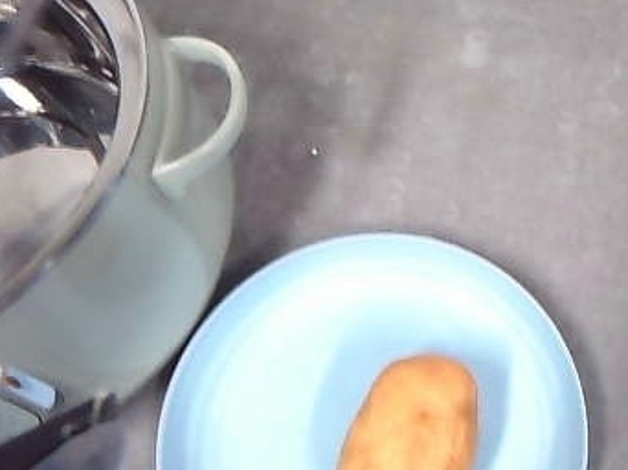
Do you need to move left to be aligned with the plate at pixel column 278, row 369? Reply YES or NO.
YES
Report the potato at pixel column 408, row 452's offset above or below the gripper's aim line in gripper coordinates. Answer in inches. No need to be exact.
The gripper's vertical error to the potato at pixel column 408, row 452, expressed in its own frame, is 5 inches down.
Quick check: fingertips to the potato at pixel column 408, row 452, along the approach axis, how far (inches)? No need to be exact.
Along where the gripper points, the separation between its tips and the potato at pixel column 408, row 452 is 7 inches.
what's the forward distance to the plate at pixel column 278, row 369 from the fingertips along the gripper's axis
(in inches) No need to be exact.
Only counting the approach direction, the plate at pixel column 278, row 369 is forward of the fingertip plane by 10 inches.
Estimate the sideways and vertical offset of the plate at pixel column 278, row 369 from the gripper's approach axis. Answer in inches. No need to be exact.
The sideways and vertical offset from the gripper's axis to the plate at pixel column 278, row 369 is 3 inches left and 5 inches down.
